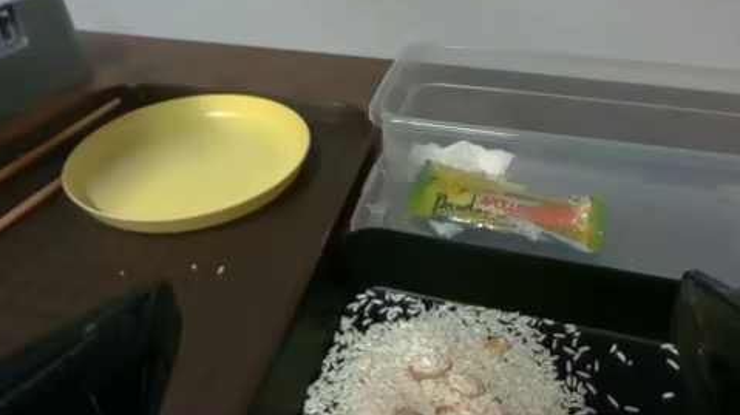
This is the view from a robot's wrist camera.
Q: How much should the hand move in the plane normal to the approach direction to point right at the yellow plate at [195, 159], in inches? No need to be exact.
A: Left: 7 in; down: 5 in
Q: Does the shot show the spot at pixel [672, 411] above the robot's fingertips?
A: No
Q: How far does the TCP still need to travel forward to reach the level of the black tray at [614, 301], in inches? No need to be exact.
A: 6 in
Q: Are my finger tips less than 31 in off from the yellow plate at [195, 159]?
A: Yes
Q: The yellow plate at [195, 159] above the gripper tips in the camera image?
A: Yes
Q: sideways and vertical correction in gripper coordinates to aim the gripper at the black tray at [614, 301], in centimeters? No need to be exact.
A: Right: 11 cm; down: 13 cm
